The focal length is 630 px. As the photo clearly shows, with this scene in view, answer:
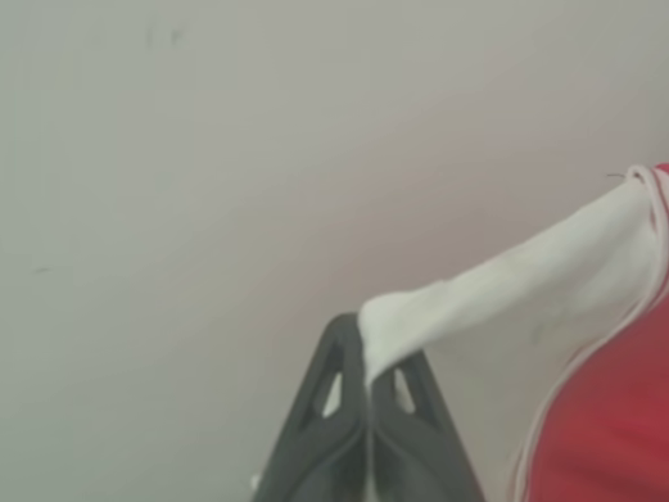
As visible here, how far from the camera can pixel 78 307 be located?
0.382m

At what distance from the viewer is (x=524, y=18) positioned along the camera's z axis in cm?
35.0

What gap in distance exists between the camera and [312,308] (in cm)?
41.7

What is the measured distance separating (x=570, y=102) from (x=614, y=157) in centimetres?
5.7

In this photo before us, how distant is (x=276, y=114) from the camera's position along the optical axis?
349 mm

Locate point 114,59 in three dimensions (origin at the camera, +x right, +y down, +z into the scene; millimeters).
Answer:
(-106, -93, 320)

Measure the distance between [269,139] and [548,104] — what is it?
17.1 cm

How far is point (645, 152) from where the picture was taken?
0.411 m

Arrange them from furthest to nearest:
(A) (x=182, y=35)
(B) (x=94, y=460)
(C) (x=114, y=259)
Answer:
(B) (x=94, y=460)
(C) (x=114, y=259)
(A) (x=182, y=35)

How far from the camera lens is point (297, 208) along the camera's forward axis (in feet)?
1.242

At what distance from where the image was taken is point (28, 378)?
1.310 feet

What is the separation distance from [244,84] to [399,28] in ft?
0.287

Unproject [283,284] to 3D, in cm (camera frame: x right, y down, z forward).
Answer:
(-3.3, 2.2, 40.3)

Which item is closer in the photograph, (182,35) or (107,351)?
(182,35)

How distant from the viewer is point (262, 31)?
0.327 metres

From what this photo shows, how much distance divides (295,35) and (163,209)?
4.73 inches

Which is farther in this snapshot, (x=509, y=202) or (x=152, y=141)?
(x=509, y=202)

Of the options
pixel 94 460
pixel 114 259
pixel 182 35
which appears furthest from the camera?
pixel 94 460

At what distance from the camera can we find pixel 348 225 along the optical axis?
15.43 inches

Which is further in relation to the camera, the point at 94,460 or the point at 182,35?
the point at 94,460

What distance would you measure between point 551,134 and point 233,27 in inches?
7.91

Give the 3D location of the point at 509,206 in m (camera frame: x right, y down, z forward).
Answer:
(0.115, -0.030, 0.408)

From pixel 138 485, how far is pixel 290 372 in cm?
14.3
